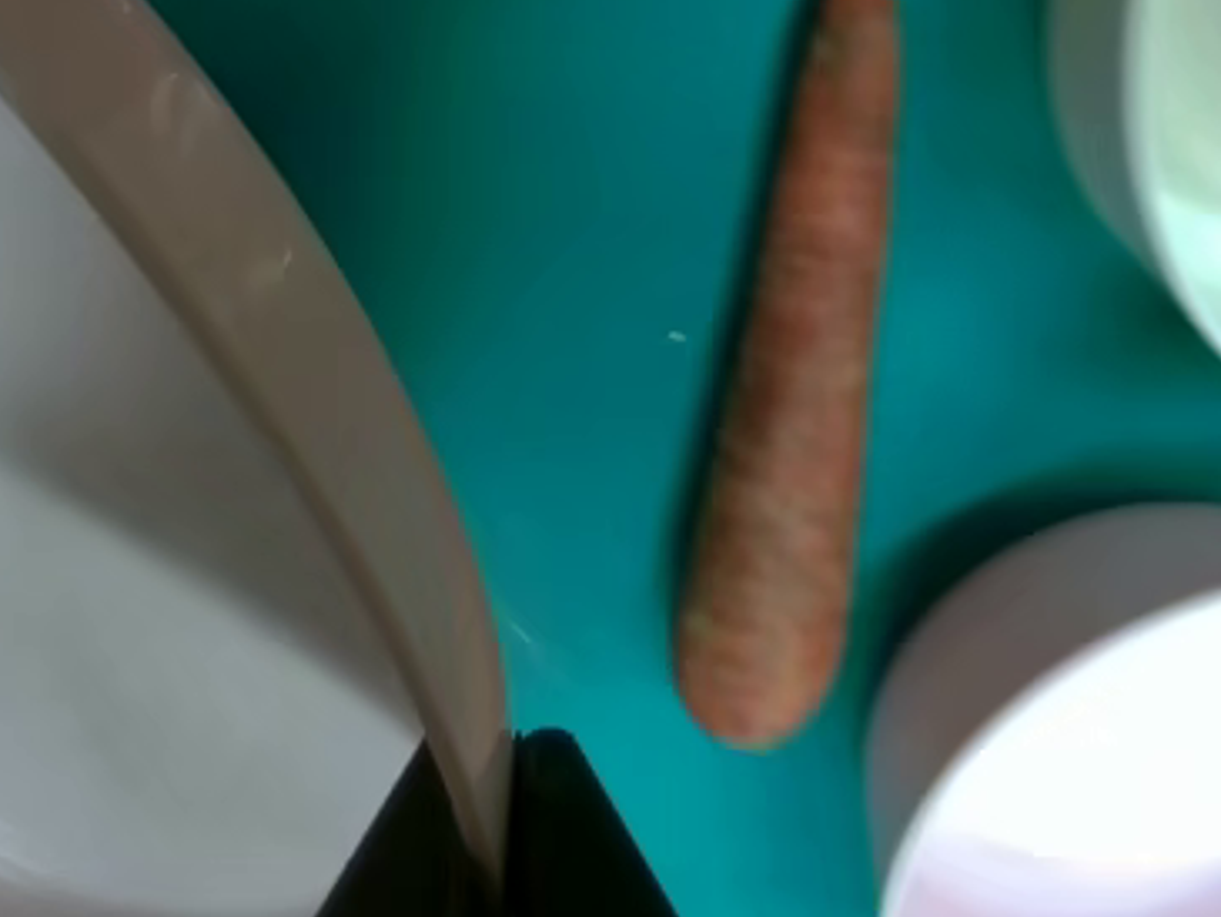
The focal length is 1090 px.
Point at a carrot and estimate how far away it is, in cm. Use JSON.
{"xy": [771, 594], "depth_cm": 17.3}
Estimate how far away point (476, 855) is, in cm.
7.3
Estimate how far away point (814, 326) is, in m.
0.17
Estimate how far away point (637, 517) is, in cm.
19.8
